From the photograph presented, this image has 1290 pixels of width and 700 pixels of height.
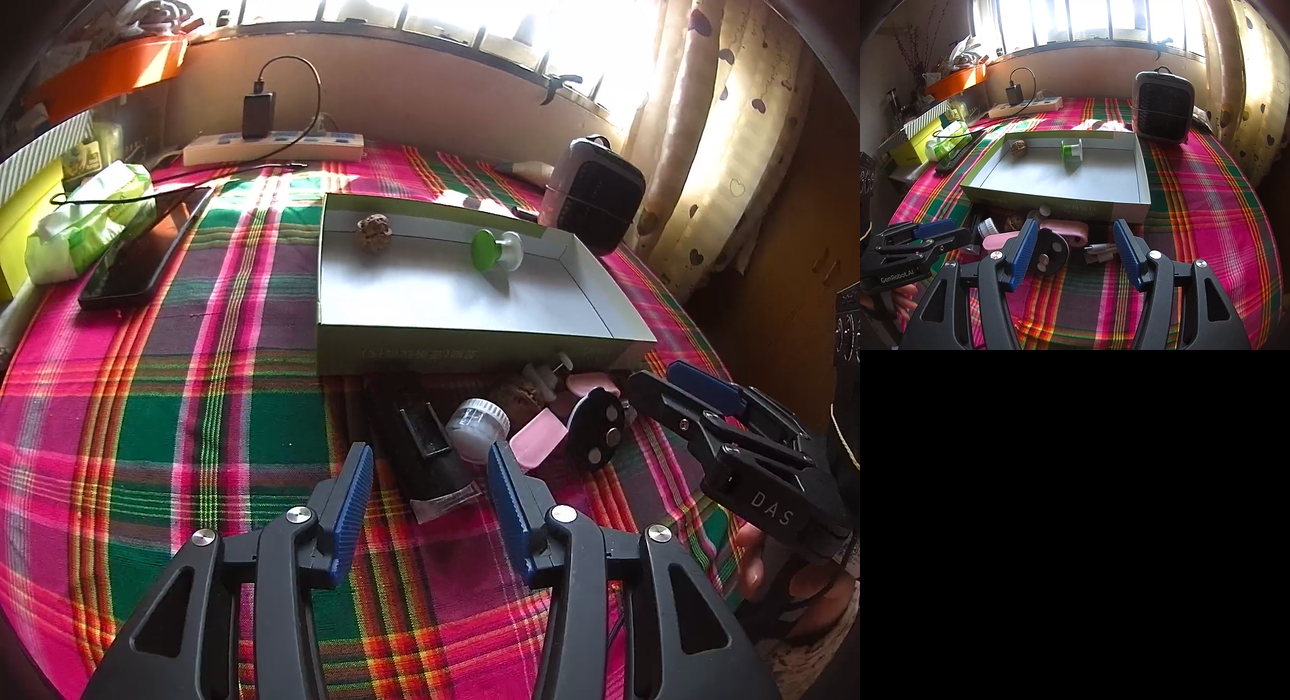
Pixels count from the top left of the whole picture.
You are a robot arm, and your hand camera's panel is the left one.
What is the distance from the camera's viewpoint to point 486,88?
1.433 feet

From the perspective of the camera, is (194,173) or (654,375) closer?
(654,375)

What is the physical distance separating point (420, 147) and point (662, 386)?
55.0cm

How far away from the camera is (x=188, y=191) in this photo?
22.6 centimetres

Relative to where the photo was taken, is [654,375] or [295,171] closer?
[654,375]

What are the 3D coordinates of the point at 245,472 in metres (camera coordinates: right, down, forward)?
(-0.079, 0.045, 0.122)

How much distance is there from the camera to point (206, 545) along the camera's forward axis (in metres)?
0.058

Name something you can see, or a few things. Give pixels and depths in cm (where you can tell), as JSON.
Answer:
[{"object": "tissue pack", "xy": [90, 221]}, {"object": "green spool", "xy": [494, 251], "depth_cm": 24.0}, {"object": "power strip", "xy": [273, 146], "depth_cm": 31.9}, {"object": "black phone", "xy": [134, 257]}, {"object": "pink clip", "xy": [538, 438], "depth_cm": 14.6}, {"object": "black bar", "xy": [418, 452], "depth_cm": 12.9}]

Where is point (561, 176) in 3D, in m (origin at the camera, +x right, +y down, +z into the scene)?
(0.145, -0.207, 0.299)

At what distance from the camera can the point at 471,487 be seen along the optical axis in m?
0.128

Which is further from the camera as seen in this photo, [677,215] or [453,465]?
[677,215]

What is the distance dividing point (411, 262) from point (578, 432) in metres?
0.165

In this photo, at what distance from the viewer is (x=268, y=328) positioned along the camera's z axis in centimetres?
17.1

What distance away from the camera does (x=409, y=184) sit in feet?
1.161

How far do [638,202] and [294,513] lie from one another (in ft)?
1.409

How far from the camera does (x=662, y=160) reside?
1.239 feet

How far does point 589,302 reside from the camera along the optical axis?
282mm

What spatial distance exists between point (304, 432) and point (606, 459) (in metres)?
0.162
